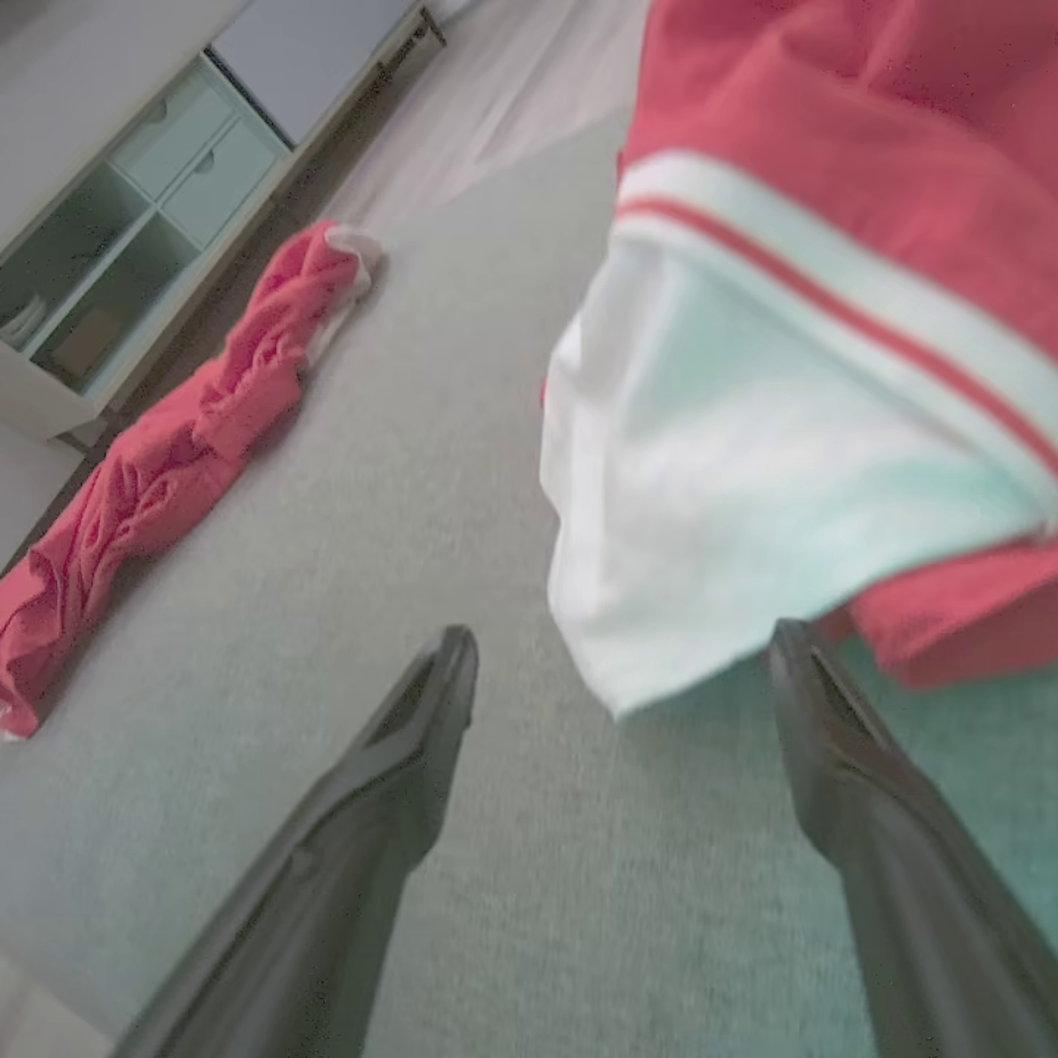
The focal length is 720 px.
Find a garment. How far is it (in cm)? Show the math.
Location: (171, 468)
Edge pixels: (113, 442), (205, 515)
Apparent span = √((205 - 113)² + (515 - 442)²) = 117 px
Actual span ≈ 5.7 cm
Depth = focal length · actual span / apparent span = 720 · 5.7 / 117 = 35.1 cm
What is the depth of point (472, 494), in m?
0.239
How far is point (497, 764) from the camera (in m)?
0.185
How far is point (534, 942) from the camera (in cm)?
16.1
